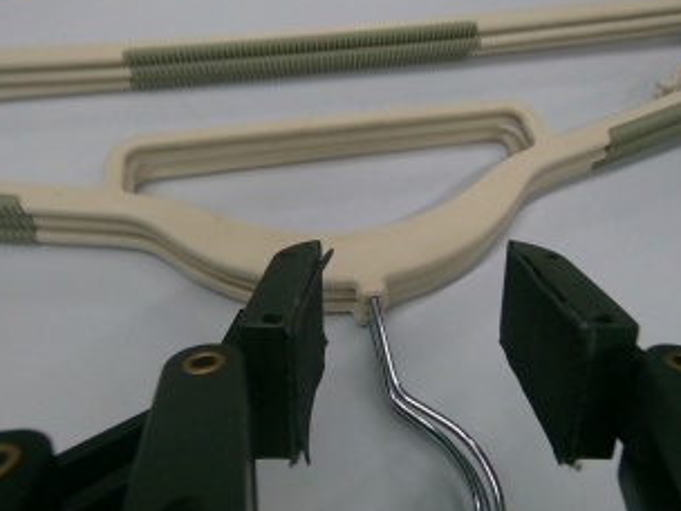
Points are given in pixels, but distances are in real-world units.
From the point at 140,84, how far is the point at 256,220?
88mm

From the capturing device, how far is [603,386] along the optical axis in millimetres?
70

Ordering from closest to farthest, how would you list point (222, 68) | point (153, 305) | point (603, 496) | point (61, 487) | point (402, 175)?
point (61, 487), point (603, 496), point (153, 305), point (402, 175), point (222, 68)

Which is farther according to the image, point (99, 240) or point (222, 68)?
point (222, 68)

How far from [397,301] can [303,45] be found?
0.405 ft

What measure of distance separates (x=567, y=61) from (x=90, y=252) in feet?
0.721

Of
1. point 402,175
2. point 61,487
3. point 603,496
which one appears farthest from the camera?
point 402,175

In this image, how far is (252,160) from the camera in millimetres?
185

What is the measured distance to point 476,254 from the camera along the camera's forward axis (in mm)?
160

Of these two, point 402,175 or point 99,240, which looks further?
point 402,175

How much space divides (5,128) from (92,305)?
0.094 m

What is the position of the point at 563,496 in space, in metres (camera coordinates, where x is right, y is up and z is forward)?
(0.058, -0.062, 0.123)

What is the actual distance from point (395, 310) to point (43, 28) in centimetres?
21.1

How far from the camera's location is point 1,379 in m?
0.139

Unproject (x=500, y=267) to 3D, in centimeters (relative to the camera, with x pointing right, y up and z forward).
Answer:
(5.4, -0.4, 16.1)

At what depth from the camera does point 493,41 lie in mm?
221

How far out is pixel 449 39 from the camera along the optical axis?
0.216 metres

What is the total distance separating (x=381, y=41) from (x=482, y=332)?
13.7cm

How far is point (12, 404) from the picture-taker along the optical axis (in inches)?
5.31

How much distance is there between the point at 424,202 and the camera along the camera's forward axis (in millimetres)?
176

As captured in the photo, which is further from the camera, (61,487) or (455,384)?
(455,384)

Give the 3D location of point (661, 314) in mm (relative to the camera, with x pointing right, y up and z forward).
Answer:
(104, -19, 152)

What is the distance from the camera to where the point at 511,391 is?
138mm
